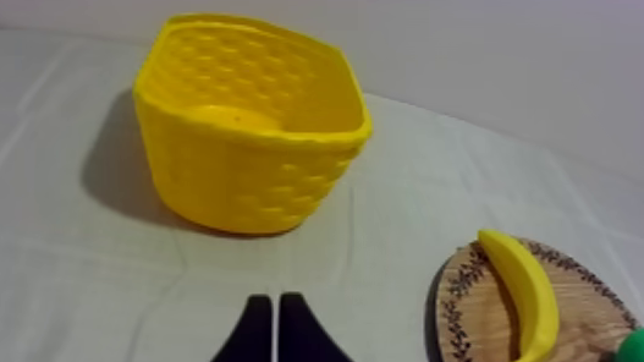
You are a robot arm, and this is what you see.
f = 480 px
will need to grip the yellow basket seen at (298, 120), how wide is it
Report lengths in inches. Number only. 6.8
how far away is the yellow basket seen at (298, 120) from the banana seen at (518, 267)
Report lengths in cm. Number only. 28.4
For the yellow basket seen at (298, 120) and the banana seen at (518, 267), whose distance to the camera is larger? yellow basket
